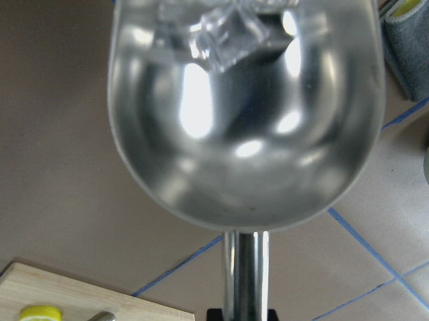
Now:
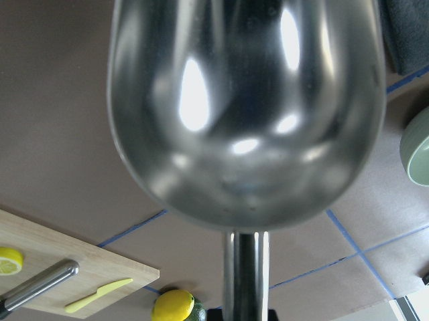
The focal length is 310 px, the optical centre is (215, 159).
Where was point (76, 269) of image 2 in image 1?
[113, 320]
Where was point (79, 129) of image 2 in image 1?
[110, 186]
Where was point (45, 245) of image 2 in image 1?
[82, 299]
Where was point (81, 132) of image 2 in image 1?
[112, 188]
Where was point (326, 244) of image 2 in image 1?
[362, 272]
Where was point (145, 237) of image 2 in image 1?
[178, 283]
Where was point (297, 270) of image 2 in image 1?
[334, 301]
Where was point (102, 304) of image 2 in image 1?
out of view
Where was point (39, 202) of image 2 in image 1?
[75, 259]
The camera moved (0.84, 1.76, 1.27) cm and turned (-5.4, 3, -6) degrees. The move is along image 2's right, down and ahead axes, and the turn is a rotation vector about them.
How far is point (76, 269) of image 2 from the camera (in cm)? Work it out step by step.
Match in image 1: (113, 320)
Lens distortion: small
Without the rotation = (113, 320) rotated by (5.4, -3, 6) degrees = (85, 275)
Shift in x = 85 - 76 = 9 px, too small to triangulate
Estimated depth ~ 49.6 cm
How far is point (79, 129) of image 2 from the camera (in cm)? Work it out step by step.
Match in image 1: (110, 186)
Lens distortion: small
Without the rotation = (110, 186) rotated by (5.4, -3, 6) degrees = (91, 145)
Shift in y = 145 - 129 = 16 px
Pixels from centre = 145 - 159 = -14 px
Depth = (focal length * move down - pixels from centre * move ahead) / shift = (310 * 1.76 - (-14) * 1.27) / 16 = (545.6 - (-17.78)) / 16 = 563.38 / 16 = 35.2 cm
